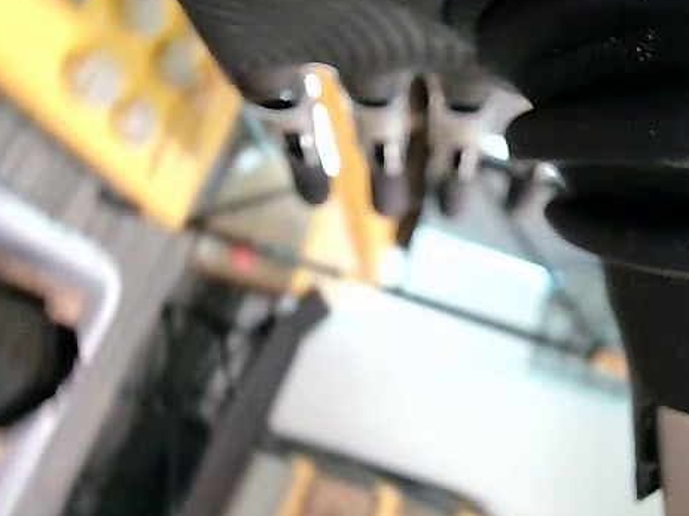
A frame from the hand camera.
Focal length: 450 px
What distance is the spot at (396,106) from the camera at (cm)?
I'd estimate 12cm.
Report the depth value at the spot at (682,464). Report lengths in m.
0.07m.
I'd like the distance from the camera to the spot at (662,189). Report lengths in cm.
It's roughly 6cm from the lens.
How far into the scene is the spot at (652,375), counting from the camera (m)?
Close to 0.07m.
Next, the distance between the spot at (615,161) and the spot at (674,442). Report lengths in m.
About 0.05m, straight-line.
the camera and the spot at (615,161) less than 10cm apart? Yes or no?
Yes
